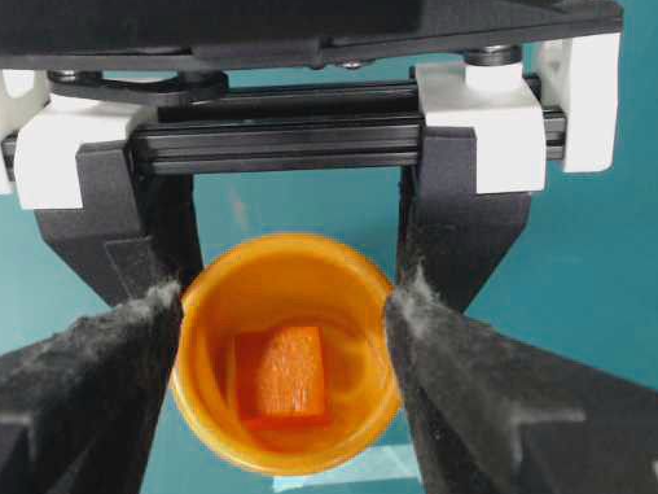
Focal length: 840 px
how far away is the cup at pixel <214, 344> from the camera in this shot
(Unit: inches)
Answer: 6.6 in
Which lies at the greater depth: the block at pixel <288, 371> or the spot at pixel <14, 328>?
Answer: the spot at pixel <14, 328>
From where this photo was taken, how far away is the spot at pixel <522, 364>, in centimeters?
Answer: 10.8 cm
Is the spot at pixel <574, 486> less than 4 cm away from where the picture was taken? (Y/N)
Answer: N
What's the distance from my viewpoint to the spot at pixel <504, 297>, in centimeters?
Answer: 28.8 cm
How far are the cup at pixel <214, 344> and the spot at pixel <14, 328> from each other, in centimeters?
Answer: 16.1 cm
